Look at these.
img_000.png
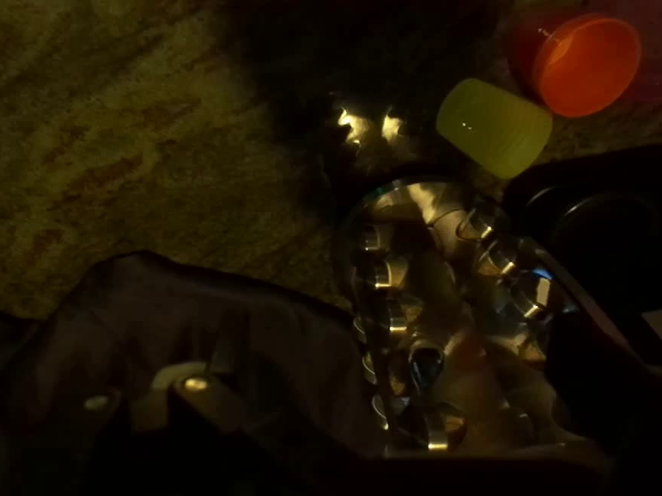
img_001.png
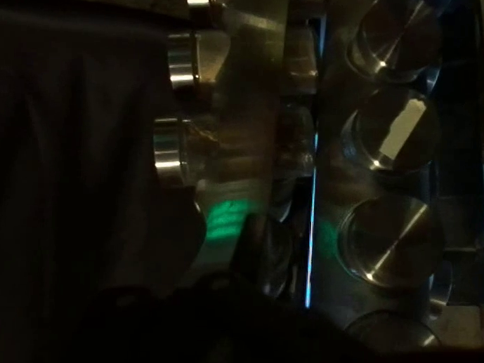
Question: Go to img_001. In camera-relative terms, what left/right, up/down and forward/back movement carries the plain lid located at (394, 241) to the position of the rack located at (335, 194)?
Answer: left: 26 mm / up: 21 mm / forward: 38 mm

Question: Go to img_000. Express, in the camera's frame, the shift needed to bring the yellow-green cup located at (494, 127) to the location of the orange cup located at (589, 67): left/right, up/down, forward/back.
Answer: right: 52 mm / up: 31 mm / back: 68 mm

